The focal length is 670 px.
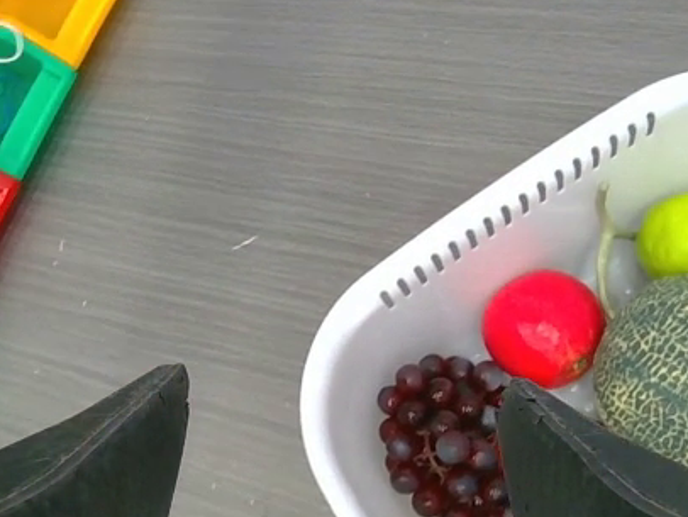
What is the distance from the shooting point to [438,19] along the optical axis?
23.75 inches

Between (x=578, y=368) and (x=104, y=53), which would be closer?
(x=578, y=368)

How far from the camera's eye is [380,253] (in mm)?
540

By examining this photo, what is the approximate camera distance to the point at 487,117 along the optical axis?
0.557 m

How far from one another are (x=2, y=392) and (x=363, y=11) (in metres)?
0.476

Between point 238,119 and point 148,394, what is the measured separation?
522 millimetres

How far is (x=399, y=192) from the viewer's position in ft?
1.818

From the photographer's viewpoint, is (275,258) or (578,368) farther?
(275,258)

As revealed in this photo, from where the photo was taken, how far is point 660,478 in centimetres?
8.6

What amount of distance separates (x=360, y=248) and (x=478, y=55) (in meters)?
0.198

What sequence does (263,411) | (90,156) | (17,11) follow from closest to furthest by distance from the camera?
(263,411) → (90,156) → (17,11)

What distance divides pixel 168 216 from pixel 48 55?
19.7cm

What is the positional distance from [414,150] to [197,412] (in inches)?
11.08

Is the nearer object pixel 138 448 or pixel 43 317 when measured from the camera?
pixel 138 448

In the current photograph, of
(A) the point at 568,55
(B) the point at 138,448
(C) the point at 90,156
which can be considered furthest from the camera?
(C) the point at 90,156

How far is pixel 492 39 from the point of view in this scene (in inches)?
22.91

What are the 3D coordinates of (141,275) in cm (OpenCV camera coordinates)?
(-18.0, 1.6, 59.2)

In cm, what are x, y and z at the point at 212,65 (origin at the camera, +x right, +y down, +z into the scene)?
(-12.5, -18.4, 65.0)

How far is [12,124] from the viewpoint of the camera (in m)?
0.628

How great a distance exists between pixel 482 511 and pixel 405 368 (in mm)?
99

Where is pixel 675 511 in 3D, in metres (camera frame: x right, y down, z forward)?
(0.038, 0.029, 0.072)

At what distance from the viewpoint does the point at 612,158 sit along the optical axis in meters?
0.380

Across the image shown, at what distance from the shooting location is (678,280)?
37.7 cm
